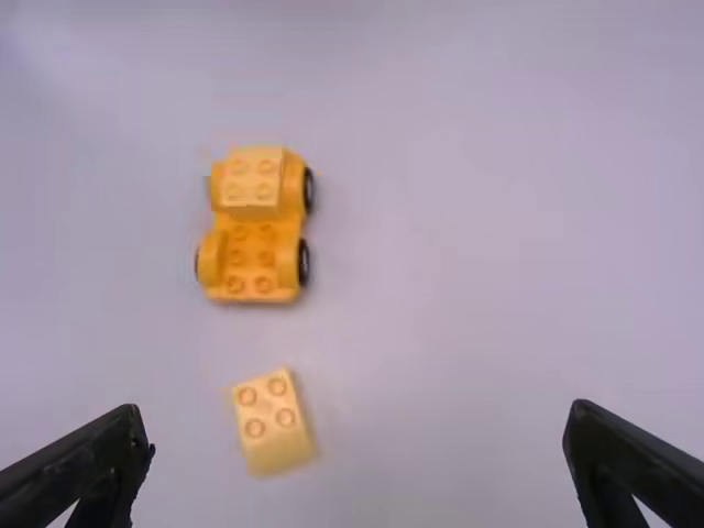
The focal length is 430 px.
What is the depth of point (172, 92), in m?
0.31
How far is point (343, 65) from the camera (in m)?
0.32
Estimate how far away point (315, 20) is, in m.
0.33
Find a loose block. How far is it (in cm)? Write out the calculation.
Position in the image: (273, 427)
Opposite edges: (262, 376), (285, 472)
Span in the image = √((285 - 262)² + (472 - 376)²) = 99 px
Real span ≈ 5.1 cm
Depth = focal length × real span / span in the image = 430 × 5.1 / 99 = 22.2 cm
